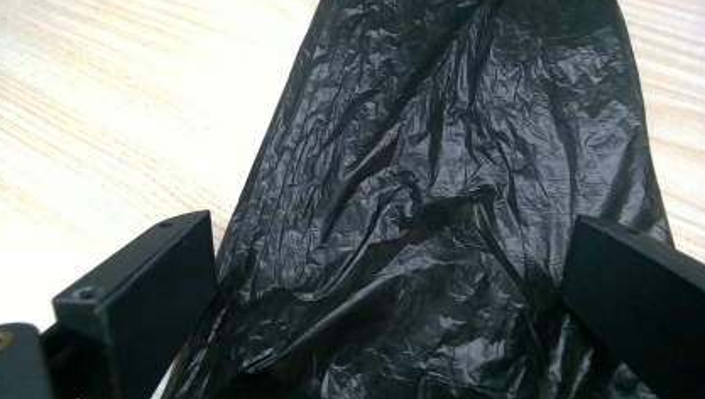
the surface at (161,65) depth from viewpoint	14cm
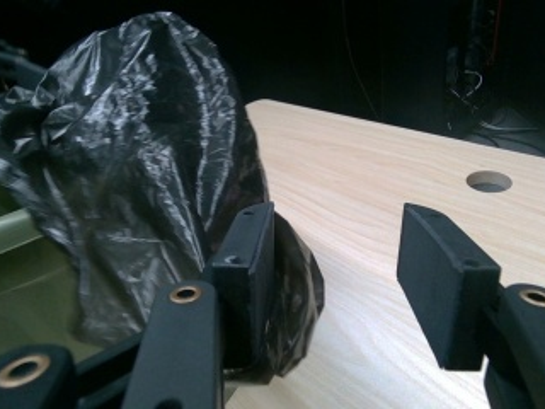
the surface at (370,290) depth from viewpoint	33cm
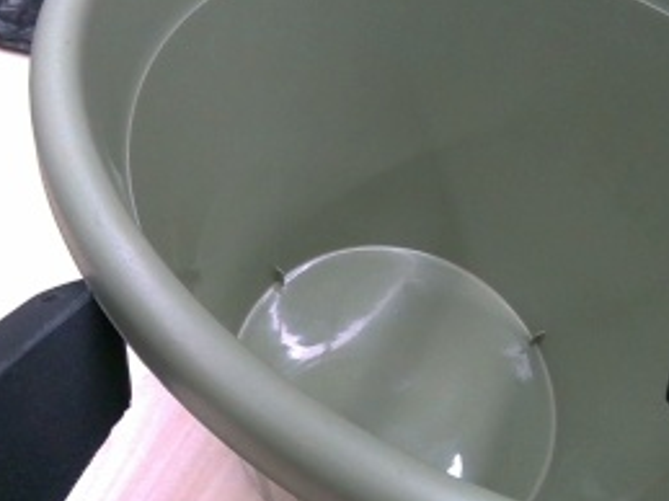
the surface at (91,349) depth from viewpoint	8cm
